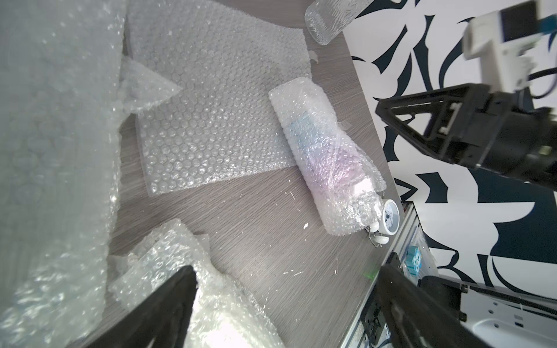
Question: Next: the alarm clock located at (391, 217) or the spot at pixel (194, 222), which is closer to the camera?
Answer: spot at pixel (194, 222)

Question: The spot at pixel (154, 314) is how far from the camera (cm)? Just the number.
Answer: 6.5

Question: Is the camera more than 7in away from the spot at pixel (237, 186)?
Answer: yes

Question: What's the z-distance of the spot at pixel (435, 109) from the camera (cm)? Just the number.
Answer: 19.7

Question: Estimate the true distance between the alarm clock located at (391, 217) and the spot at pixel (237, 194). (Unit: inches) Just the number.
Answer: 14.6

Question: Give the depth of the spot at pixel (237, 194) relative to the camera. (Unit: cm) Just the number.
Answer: 27.4

